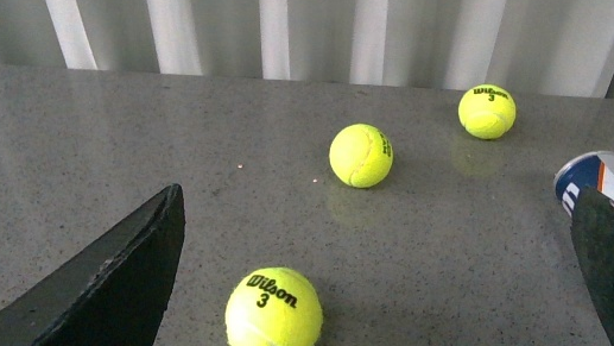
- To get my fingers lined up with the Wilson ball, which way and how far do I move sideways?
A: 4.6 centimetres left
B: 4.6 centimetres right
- A
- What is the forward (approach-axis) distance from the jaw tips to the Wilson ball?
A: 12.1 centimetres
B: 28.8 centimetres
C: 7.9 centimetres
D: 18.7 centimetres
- A
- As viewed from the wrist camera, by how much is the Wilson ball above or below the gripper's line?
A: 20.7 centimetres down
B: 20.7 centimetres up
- A
